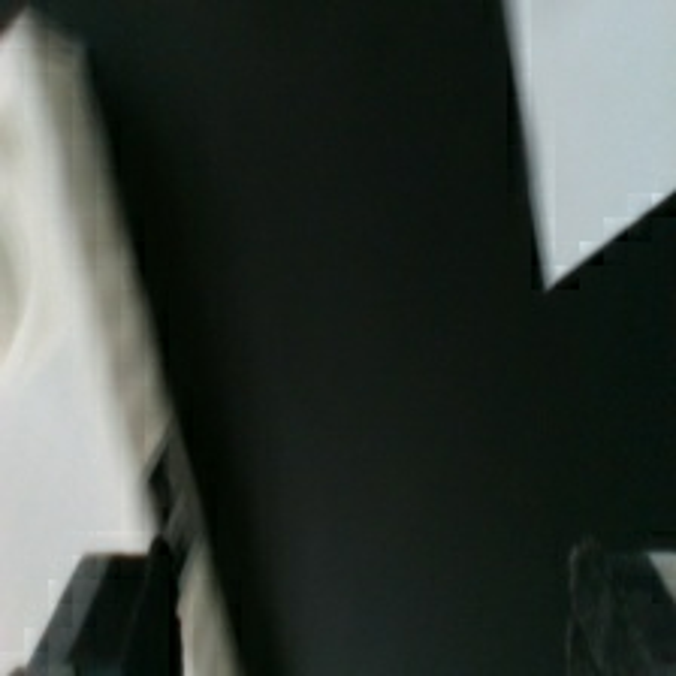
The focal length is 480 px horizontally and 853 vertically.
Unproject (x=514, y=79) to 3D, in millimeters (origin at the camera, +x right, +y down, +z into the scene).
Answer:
(55, -46, 154)

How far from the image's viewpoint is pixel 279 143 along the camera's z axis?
6.06 inches

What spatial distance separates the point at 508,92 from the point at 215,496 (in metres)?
0.124

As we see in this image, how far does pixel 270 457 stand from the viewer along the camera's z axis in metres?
0.166

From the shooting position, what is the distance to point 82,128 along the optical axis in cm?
14.6

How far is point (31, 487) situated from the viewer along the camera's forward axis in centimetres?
16.2

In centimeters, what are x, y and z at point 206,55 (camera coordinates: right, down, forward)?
(-4.3, -4.9, 15.0)

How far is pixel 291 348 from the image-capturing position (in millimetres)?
162

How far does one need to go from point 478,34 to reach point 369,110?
0.037 m

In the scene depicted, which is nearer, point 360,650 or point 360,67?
point 360,67

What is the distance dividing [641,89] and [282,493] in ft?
0.464

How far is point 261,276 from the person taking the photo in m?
0.158

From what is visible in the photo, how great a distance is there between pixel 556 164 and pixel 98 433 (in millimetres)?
160

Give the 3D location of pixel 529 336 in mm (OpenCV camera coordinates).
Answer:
(64, 1, 164)

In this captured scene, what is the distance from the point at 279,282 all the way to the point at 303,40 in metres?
0.044

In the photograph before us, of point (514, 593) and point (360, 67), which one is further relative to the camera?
point (514, 593)

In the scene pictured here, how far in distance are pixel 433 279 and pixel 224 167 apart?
0.236ft

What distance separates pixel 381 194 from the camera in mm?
157

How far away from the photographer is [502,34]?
153 mm

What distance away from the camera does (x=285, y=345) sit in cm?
16.1
